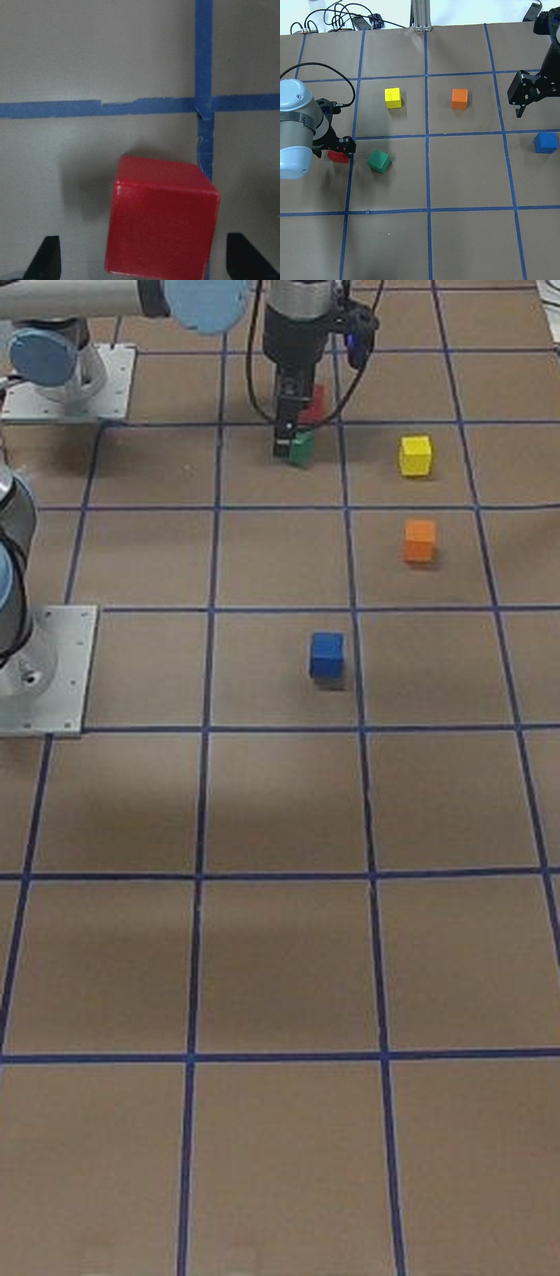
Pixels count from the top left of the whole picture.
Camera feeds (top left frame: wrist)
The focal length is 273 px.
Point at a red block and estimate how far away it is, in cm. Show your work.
Location: (162, 218)
Edge pixels: (111, 213), (215, 226)
Size in the image = √((215 − 111)² + (226 − 213)²) = 105 px
Real size ≈ 4.8 cm
Distance = focal length × real size / size in the image = 273 × 4.8 / 105 = 12.5 cm
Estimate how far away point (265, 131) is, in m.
0.161
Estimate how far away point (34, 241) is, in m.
0.180
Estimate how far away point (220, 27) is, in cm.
15.2
